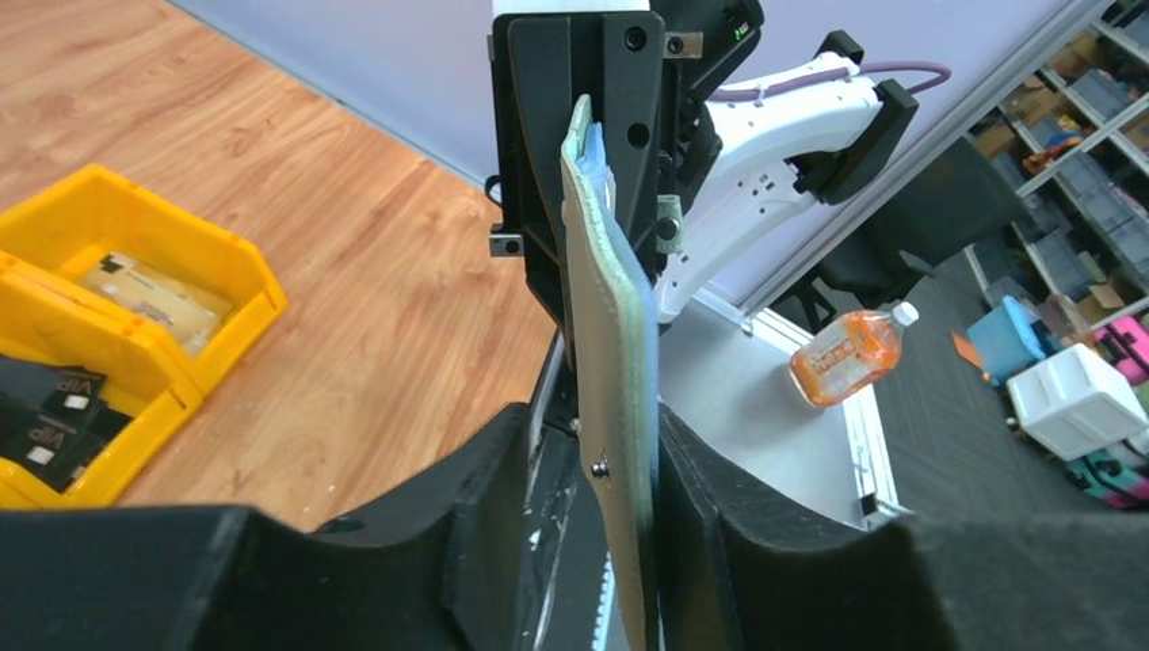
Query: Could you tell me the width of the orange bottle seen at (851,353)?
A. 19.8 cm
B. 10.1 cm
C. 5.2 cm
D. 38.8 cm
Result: B.
